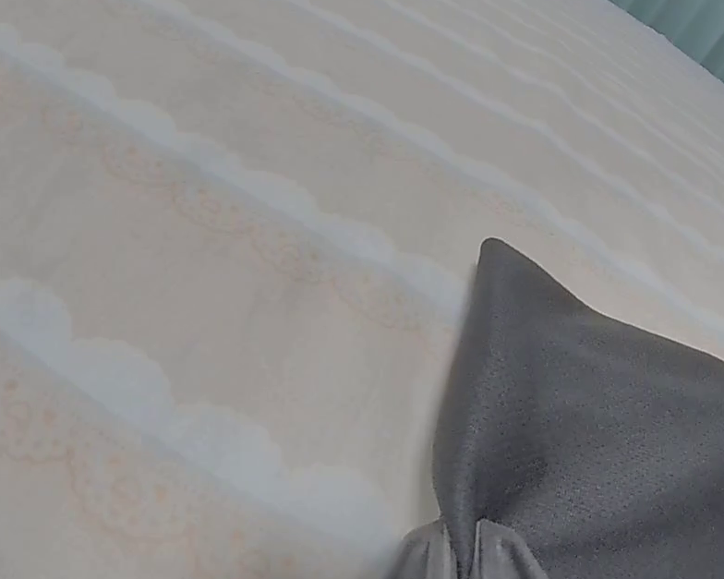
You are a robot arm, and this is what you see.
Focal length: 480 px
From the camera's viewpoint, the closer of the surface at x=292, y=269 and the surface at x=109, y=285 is the surface at x=109, y=285.
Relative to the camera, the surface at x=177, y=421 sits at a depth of one hundred one millimetres.
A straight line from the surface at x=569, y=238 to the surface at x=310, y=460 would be one hundred forty-four millimetres long.
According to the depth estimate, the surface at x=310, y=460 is one hundred four millimetres from the camera.
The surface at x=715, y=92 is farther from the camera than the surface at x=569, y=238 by five hundred ten millimetres.
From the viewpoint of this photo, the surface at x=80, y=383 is one hundred millimetres away.
